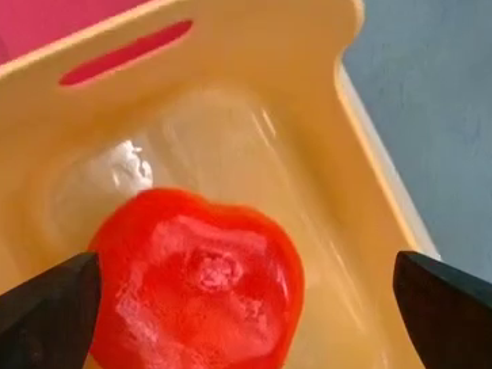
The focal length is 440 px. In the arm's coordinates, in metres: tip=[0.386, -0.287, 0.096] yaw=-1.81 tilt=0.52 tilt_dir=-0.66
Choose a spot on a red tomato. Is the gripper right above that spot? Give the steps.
Red tomato: at (199, 263)
Going straight down, the gripper lands at: (218, 267)
Offset right in the image ≈ -0.005 m
Offset up in the image ≈ 0.001 m
Image right, in the arm's axes = (cos(yaw), sin(yaw)) = (cos(-1.81), sin(-1.81)) = (-0.237, -0.972)
Image up, in the arm's axes = (-sin(yaw), cos(yaw)) = (0.972, -0.237)
Move = offset right × image right + offset up × image up = -0.005 × (-0.237, -0.972) + 0.001 × (0.972, -0.237) = (0.002, 0.005) m
Goal = tip + move = (0.386, -0.287) + (0.002, 0.005) = (0.388, -0.282) m
Distance to move = √(0.002² + 0.005²) = 0.005 m
Lined up (within 0.02 m)? 0.005 < 0.02, so yes
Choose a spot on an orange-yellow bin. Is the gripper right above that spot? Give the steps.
Orange-yellow bin: at (218, 118)
Going straight down, the gripper lands at: (218, 267)
Offset right in the image ≈ 0.013 m
Offset up in the image ≈ 0.065 m
Image right, in the arm's axes = (cos(yaw), sin(yaw)) = (cos(-1.81), sin(-1.81)) = (-0.237, -0.972)
Image up, in the arm's axes = (-sin(yaw), cos(yaw)) = (0.972, -0.237)
Move = offset right × image right + offset up × image up = 0.013 × (-0.237, -0.972) + 0.065 × (0.972, -0.237) = (0.060, -0.028) m
Goal = tip + move = (0.386, -0.287) + (0.060, -0.028) = (0.446, -0.315) m
Distance to move = √(0.060² + (-0.028)²) = 0.066 m
Lined up (within 0.02 m)? 0.066 ≥ 0.02, so no
